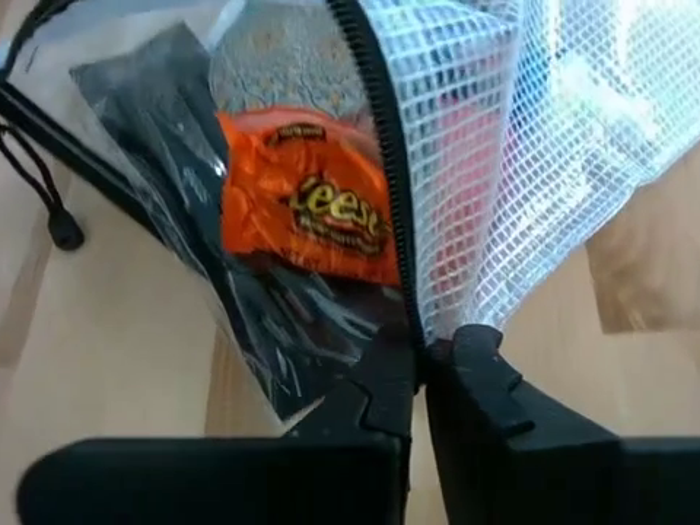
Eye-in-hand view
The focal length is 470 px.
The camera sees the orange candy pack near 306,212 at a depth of 138 millimetres.
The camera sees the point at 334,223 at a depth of 136 millimetres.
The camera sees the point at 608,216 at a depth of 160 millimetres.
